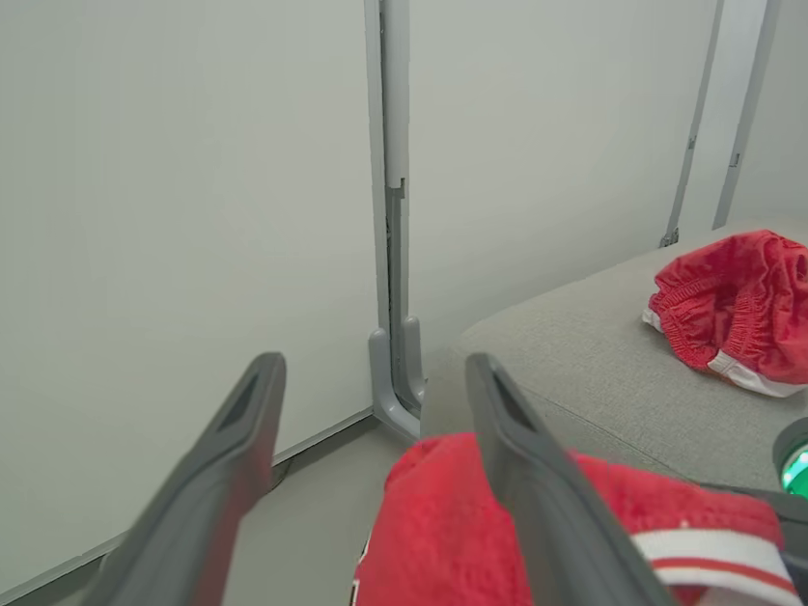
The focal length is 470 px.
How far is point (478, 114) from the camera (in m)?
0.816
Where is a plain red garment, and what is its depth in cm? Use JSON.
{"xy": [744, 308], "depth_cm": 44.9}
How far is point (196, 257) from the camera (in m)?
0.609
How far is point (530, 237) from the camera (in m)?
1.034
